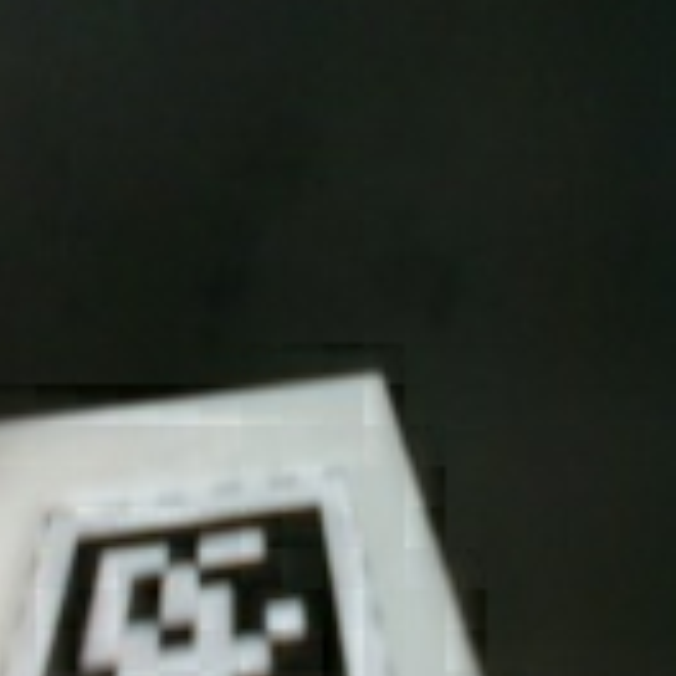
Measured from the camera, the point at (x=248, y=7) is 12.7 centimetres away.
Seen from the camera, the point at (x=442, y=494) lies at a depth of 14.5 centimetres.
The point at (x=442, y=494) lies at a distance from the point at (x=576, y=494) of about 2.4 centimetres.
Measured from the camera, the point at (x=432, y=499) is 14.5 centimetres away.
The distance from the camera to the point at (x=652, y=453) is 15.0 centimetres.
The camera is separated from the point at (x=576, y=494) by 14.9 centimetres.
